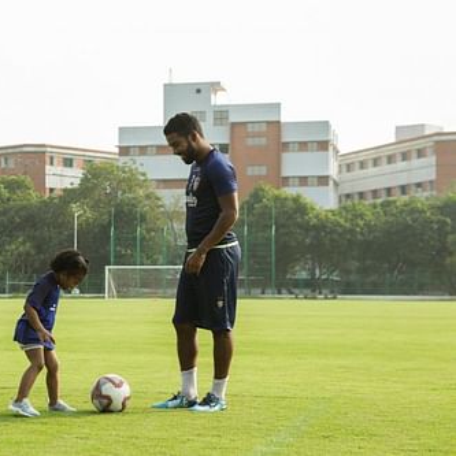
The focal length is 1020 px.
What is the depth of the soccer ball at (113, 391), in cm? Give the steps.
Endpoints: (90, 393), (131, 393)
True span ≈ 31.1 cm
Apparent span = 131 - 90 = 41 px
Depth = focal length * true span / apparent span = 1020 * 31.1 / 41 = 773.7 cm
